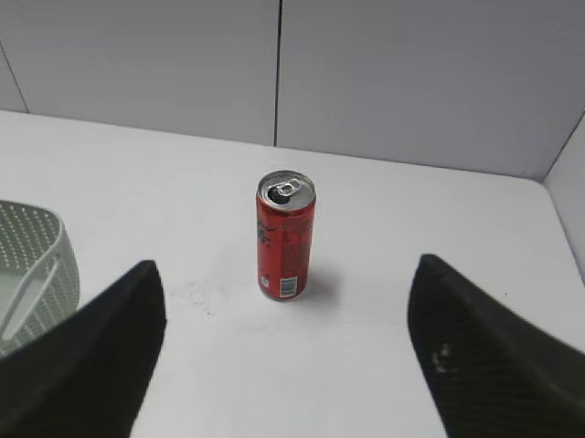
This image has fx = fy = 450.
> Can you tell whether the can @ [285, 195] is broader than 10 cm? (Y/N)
N
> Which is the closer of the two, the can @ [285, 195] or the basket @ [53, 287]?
the basket
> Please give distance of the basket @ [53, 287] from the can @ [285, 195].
0.193 m
